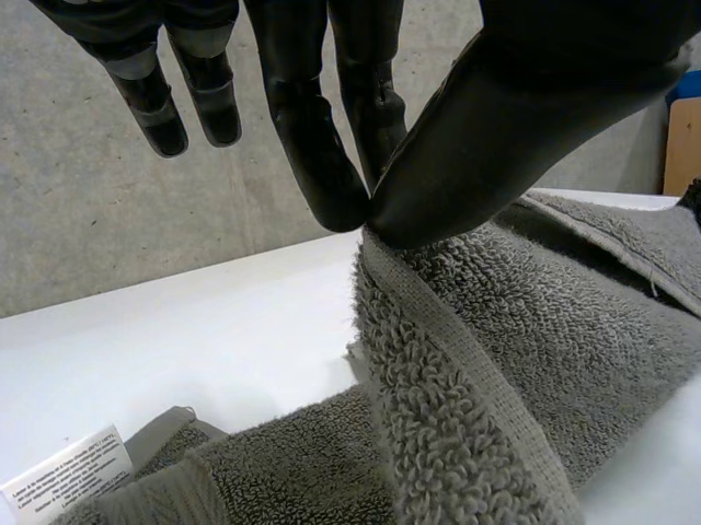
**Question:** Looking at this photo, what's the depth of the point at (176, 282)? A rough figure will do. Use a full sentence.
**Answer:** The range from the camera to the point at (176, 282) is 62 centimeters.

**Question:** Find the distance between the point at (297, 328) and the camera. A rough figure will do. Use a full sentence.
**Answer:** From where the picture was taken, the point at (297, 328) is about 43 centimeters away.

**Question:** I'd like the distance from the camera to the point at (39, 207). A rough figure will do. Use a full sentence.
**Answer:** The z-distance from the camera to the point at (39, 207) is 56 centimeters.

